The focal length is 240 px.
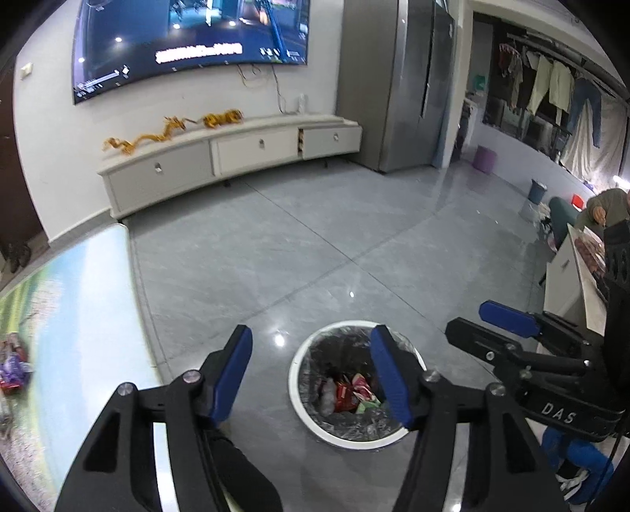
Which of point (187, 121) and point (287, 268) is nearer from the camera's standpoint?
point (287, 268)

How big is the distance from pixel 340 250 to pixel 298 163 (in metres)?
1.110

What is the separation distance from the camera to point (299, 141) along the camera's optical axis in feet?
4.767

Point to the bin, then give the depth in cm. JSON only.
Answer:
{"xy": [311, 427], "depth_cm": 30.0}

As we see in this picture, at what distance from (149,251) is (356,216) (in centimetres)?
106.9

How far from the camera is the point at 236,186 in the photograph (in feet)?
4.753

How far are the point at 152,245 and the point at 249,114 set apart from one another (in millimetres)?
1072

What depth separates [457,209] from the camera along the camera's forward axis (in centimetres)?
149.9

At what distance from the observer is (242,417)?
1.666ft

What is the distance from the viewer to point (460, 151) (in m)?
2.685

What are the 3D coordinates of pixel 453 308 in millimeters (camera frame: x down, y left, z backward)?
(168, -550, -815)

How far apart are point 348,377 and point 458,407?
46.9 centimetres

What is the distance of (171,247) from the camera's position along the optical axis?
0.979 meters

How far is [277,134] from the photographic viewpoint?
4.354 feet

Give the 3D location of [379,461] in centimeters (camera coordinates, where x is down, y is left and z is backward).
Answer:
(48.3, -16.7, -43.2)

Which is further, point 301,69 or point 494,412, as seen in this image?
point 301,69

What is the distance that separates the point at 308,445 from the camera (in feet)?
1.535

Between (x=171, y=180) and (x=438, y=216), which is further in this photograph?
(x=438, y=216)
